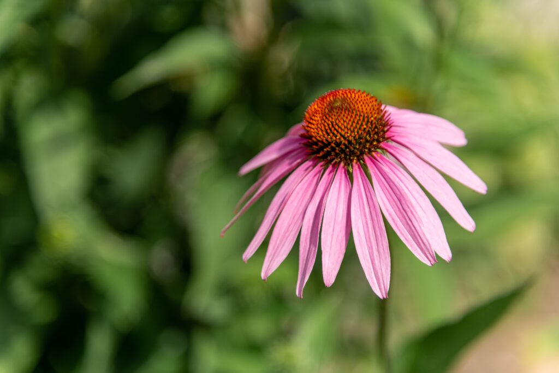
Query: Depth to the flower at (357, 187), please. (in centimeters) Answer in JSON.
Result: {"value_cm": 29.9}
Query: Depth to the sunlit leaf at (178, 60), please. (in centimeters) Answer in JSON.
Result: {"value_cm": 42.8}
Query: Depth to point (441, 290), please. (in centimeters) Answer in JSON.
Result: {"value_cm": 44.0}
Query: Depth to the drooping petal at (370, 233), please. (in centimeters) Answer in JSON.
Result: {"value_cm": 28.8}
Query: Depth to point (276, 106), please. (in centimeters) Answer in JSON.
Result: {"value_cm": 49.3}
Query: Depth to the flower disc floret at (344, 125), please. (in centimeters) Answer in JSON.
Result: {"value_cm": 31.3}
